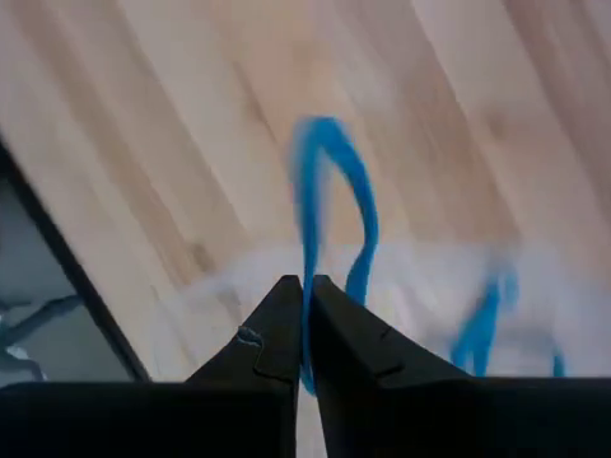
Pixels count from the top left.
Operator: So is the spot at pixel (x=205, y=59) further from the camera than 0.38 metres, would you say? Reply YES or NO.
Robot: NO.
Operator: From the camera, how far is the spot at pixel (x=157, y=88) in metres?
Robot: Approximately 0.241 metres.
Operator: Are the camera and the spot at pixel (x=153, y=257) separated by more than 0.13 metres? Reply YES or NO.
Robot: YES.
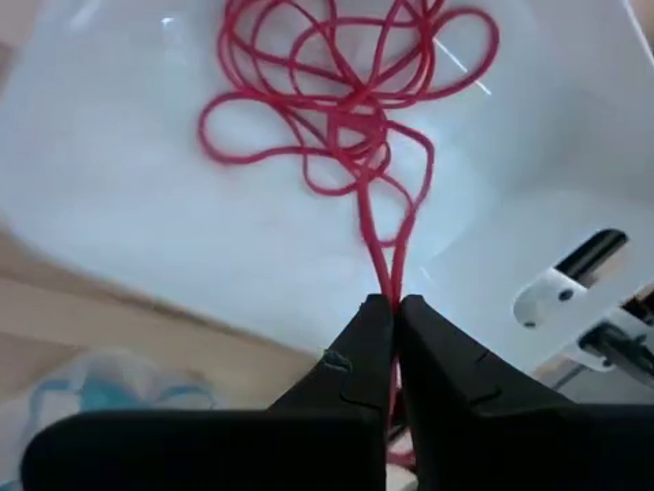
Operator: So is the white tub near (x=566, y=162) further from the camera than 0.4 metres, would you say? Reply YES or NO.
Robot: NO.
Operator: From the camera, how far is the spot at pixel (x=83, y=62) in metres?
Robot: Approximately 0.153 metres.
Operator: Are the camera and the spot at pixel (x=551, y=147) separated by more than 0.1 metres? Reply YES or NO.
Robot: YES.
